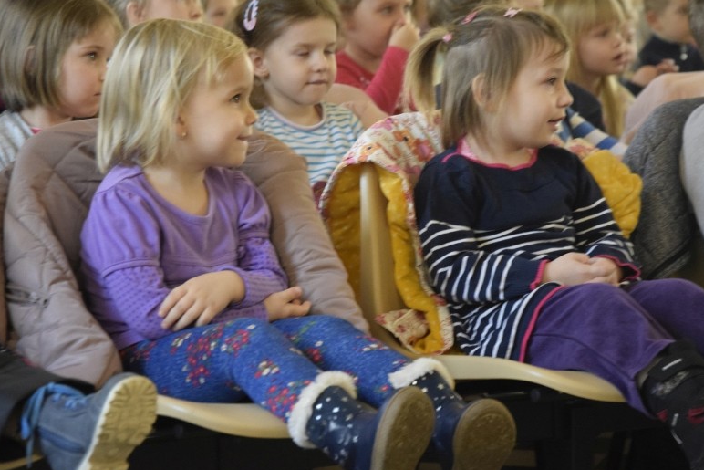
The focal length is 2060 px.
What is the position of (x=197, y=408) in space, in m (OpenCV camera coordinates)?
(-0.22, 0.25, 2.97)

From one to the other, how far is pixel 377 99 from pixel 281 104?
789mm

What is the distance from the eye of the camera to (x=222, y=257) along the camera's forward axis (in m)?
3.58

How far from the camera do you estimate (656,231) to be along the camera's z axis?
4.25 meters

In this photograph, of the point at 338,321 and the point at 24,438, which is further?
the point at 338,321

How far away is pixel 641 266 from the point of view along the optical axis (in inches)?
167

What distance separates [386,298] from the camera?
3924 mm

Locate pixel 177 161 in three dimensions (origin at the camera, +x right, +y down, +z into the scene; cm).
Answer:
(-30, -13, 357)

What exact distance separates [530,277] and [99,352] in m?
0.93

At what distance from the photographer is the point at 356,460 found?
2.87 meters

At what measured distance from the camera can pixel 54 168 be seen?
352 cm

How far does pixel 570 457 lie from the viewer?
3.58 meters

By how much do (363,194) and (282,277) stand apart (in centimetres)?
32

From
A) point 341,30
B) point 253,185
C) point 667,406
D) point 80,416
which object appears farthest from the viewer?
point 341,30

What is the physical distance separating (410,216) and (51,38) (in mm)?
777

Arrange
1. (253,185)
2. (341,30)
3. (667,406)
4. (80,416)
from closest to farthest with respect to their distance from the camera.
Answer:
(80,416), (667,406), (253,185), (341,30)

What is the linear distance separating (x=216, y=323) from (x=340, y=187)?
0.76m

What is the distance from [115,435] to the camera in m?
2.70

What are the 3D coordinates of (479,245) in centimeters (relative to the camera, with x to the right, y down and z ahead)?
(24, 2, 391)

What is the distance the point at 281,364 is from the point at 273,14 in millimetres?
1902

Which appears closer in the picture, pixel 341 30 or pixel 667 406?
pixel 667 406

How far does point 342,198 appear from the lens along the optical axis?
4.05m
